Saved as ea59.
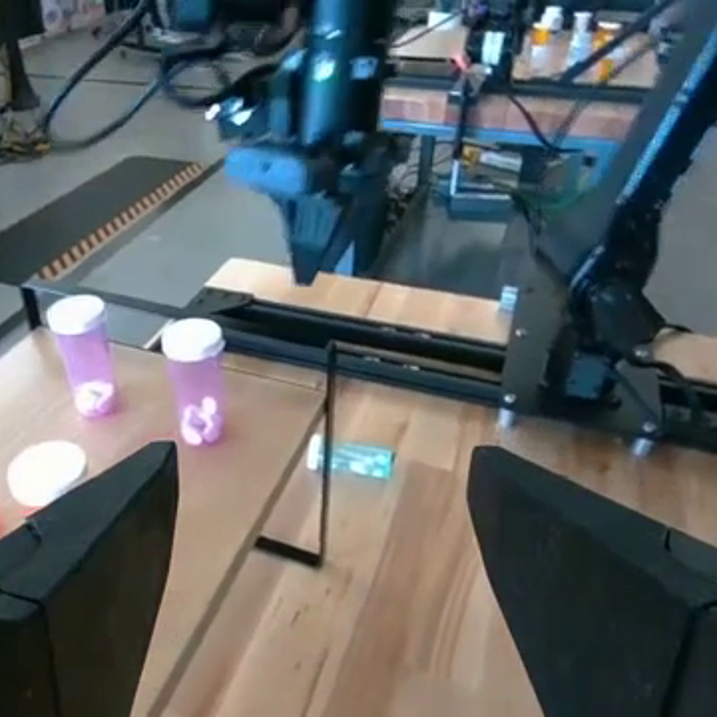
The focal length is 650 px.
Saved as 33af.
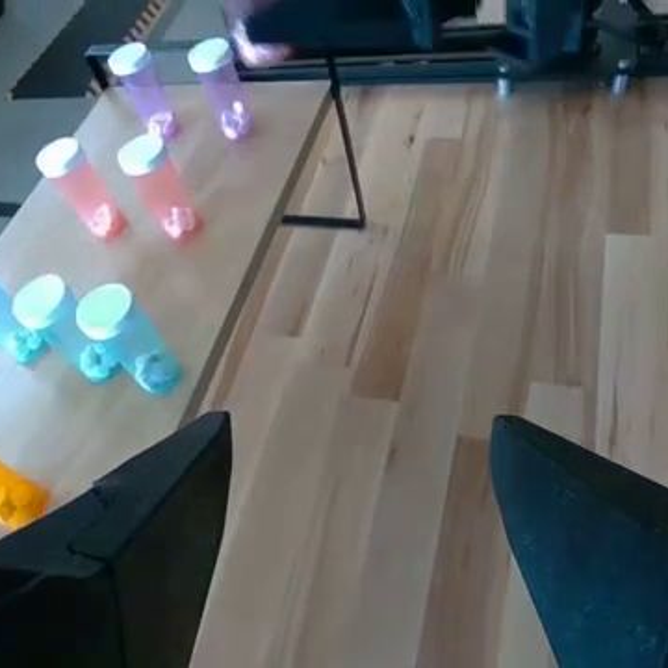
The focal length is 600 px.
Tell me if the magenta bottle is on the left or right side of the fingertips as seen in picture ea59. left
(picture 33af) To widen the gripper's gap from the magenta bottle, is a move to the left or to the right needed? right
